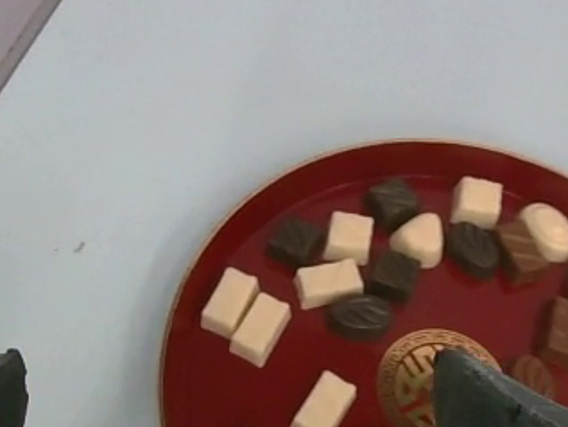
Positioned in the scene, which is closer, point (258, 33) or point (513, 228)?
point (513, 228)

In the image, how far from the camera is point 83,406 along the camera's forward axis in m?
0.363

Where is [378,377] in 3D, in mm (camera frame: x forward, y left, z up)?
(378, -51, -89)

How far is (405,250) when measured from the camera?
411 mm

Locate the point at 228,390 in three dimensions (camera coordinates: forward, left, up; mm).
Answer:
(369, 30, -95)

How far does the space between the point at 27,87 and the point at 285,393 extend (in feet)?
0.913

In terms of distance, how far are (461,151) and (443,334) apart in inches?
4.57

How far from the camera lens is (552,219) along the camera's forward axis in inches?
16.72

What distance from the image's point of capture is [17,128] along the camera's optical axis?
1.516 feet

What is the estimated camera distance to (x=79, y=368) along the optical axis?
1.228 ft

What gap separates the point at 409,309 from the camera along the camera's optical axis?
402 millimetres

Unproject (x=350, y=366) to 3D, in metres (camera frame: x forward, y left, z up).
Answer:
(0.381, -0.036, -0.084)

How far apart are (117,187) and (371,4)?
0.240m

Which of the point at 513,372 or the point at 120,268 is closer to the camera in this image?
the point at 513,372

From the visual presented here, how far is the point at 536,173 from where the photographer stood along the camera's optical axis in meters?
0.435

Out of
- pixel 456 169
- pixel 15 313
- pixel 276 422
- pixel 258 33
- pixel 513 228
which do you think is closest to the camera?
pixel 276 422

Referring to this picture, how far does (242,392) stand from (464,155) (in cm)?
19.9

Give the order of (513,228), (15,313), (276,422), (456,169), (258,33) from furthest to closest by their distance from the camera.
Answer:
(258,33)
(456,169)
(513,228)
(15,313)
(276,422)

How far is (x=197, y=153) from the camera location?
18.01 inches

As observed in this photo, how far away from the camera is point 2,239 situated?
1.363 ft

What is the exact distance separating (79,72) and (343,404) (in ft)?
0.964

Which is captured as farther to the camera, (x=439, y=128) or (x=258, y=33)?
(x=258, y=33)

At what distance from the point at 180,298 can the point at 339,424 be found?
108 millimetres
